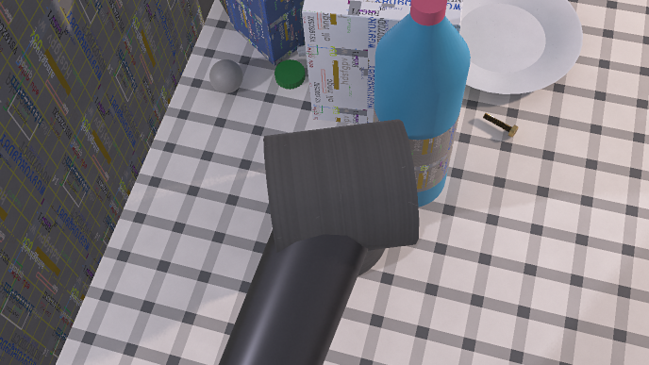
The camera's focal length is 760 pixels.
Prompt: Q: distance between the bolt seen at (502, 124) and the cap seen at (290, 74) in cm?
Response: 27.3 cm

Prompt: Which has the larger depth value, the bolt seen at (502, 124) or the spot at pixel (189, 37)?
Response: The spot at pixel (189, 37)

Prompt: Of the spot at pixel (248, 261) and the spot at pixel (496, 2), which lies nearer to the camera?
Response: The spot at pixel (248, 261)

Prompt: Say whether the cap seen at (290, 74) is located less than 60 cm from the camera that shot this. Reply YES or NO.
Response: NO

Prompt: How much distance separates the camera from the spot at pixel (255, 13) in cm?
Response: 93.6 cm

Prompt: depth check: the spot at pixel (496, 193) vs the spot at pixel (291, 354), which is farther
Response: The spot at pixel (496, 193)

Prompt: At what distance from the camera does the spot at pixel (347, 196) appear in cm?
Response: 53.0 cm

